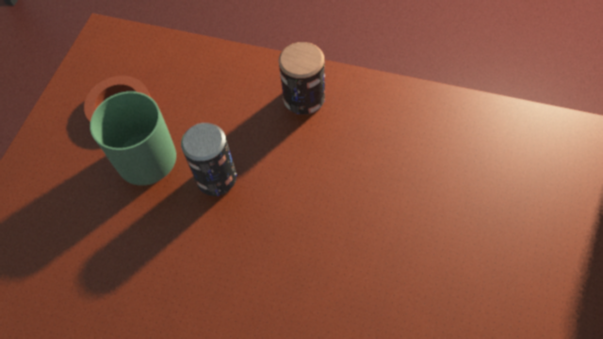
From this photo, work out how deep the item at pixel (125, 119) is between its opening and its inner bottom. 4.4 inches
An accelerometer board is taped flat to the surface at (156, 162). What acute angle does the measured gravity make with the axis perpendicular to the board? 89°
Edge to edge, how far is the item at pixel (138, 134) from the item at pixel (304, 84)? 7.9 inches
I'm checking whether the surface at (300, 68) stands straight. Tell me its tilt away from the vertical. 90°
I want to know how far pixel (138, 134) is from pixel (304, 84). 11.9 inches
